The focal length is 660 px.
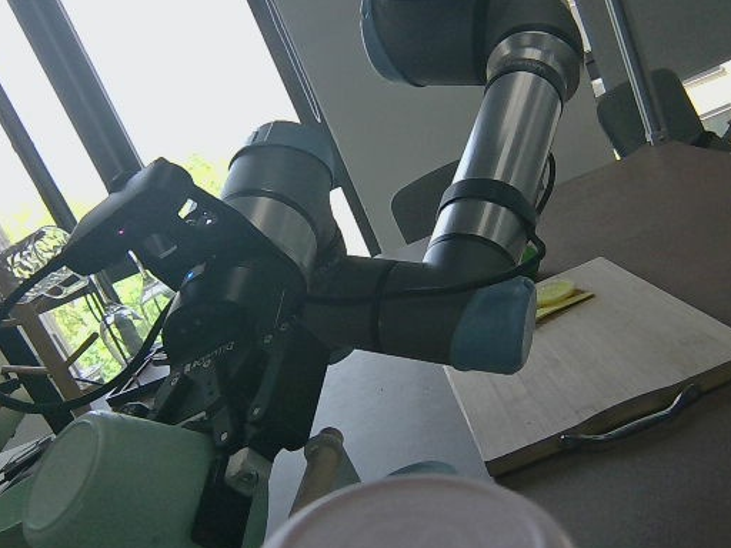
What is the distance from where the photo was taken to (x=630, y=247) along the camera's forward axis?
85.5 centimetres

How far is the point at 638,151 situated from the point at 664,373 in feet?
2.869

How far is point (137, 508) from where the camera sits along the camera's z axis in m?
0.292

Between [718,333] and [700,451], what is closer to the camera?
[700,451]

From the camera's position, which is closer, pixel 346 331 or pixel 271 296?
pixel 271 296

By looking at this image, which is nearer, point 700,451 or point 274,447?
point 274,447

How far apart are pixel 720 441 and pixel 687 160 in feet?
2.547

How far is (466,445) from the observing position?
58.7cm

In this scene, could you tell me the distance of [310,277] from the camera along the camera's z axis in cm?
43.9

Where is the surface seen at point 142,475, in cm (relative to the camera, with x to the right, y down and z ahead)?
(-10.0, 9.0, 29.8)

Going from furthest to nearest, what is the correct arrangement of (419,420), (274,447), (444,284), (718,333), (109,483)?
(419,420) → (718,333) → (444,284) → (274,447) → (109,483)

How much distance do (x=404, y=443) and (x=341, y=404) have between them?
0.508 ft

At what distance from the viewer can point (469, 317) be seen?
44.1 centimetres

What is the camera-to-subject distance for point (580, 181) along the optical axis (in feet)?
4.129

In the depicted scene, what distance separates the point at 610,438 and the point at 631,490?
2.25 inches

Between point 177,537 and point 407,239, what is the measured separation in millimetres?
1714

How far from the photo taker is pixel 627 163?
49.23 inches

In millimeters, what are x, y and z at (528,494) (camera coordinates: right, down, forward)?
(122, 164, 493)

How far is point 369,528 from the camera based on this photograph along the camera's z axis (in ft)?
0.495

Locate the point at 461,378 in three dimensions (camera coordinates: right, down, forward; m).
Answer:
(0.099, 0.107, 0.677)

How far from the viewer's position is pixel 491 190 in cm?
50.5

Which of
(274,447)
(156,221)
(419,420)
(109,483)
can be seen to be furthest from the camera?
(419,420)

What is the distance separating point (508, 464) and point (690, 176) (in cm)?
70.4
